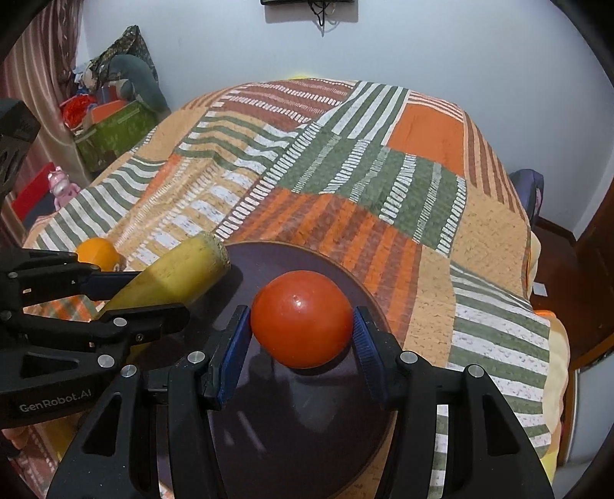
Input: Distance of the red tomato at x=301, y=316 from the lens?
a) 98 mm
b) 159 mm
c) 61 mm
d) 37 mm
Output: a
Input: Distance of the spot at x=474, y=222 from the lens?
a) 392 mm
b) 213 mm
Output: b
Input: Distance of the spot at x=184, y=171 from the lens?
a) 167 mm
b) 277 mm
c) 458 mm
Output: b
Input: Distance of the spot at x=321, y=435 from the lens?
a) 100 mm
b) 182 mm
Output: a
